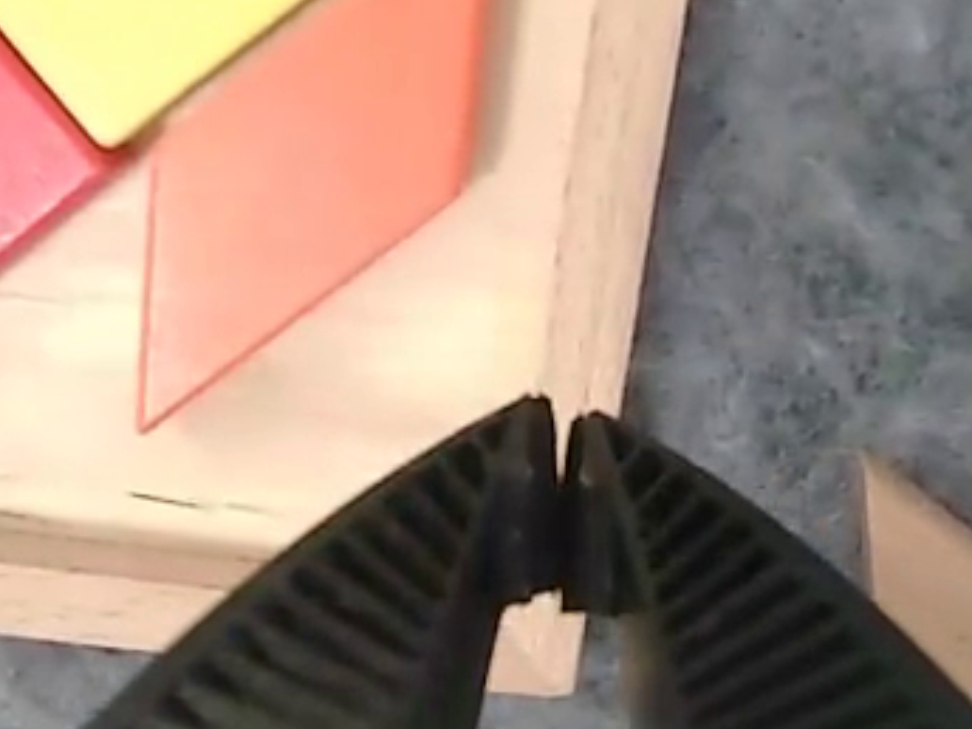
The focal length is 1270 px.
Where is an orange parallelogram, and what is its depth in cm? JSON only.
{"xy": [323, 142], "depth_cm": 15.2}
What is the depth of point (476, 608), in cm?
10.8
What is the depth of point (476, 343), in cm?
16.2
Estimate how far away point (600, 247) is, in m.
0.16
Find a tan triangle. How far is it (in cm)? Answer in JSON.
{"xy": [970, 594], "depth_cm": 16.4}
